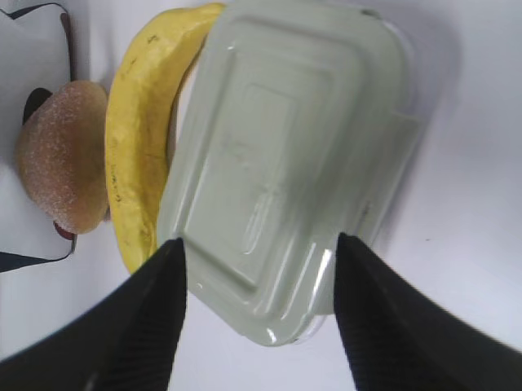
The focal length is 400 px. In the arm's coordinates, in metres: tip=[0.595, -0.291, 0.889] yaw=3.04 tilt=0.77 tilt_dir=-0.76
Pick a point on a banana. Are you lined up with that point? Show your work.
Banana: at (138, 147)
Going straight down, the gripper lands at: (324, 246)
Gap right in the image ≈ -0.153 m
Gap up in the image ≈ 0.050 m
Image right, in the arm's axes = (cos(yaw), sin(yaw)) = (cos(3.04), sin(3.04)) = (-0.995, 0.101)
Image up, in the arm's axes = (-sin(yaw), cos(yaw)) = (-0.101, -0.995)
Move = gap right × image right + gap up × image up = -0.153 × (-0.995, 0.101) + 0.050 × (-0.101, -0.995) = (0.147, -0.065) m
New position = tip + move = (0.595, -0.291) + (0.147, -0.065) = (0.742, -0.356) m
Distance to move = √(0.147² + (-0.065)²) = 0.161 m
Lined up (within 0.02 m)? 0.161 ≥ 0.02, so no
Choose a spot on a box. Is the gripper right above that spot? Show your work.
Box: at (285, 163)
Going straight down, the gripper lands at: (324, 246)
Gap right in the image ≈ -0.015 m
Gap up in the image ≈ 0.034 m
Image right, in the arm's axes = (cos(yaw), sin(yaw)) = (cos(3.04), sin(3.04)) = (-0.995, 0.101)
Image up, in the arm's axes = (-sin(yaw), cos(yaw)) = (-0.101, -0.995)
Move = gap right × image right + gap up × image up = -0.015 × (-0.995, 0.101) + 0.034 × (-0.101, -0.995) = (0.011, -0.035) m
New position = tip + move = (0.595, -0.291) + (0.011, -0.035) = (0.606, -0.326) m
Distance to move = √(0.011² + (-0.035)²) = 0.037 m
Lined up (within 0.02 m)? 0.037 ≥ 0.02, so no
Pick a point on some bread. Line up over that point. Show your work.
Bread: at (61, 155)
Going straight down, the gripper lands at: (324, 246)
Gap right in the image ≈ -0.207 m
Gap up in the image ≈ 0.045 m
Image right, in the arm's axes = (cos(yaw), sin(yaw)) = (cos(3.04), sin(3.04)) = (-0.995, 0.101)
Image up, in the arm's axes = (-sin(yaw), cos(yaw)) = (-0.101, -0.995)
Move = gap right × image right + gap up × image up = -0.207 × (-0.995, 0.101) + 0.045 × (-0.101, -0.995) = (0.201, -0.066) m
New position = tip + move = (0.595, -0.291) + (0.201, -0.066) = (0.796, -0.357) m
Distance to move = √(0.201² + (-0.066)²) = 0.212 m
Lined up already (within 0.02 m)? 0.212 ≥ 0.02, so no
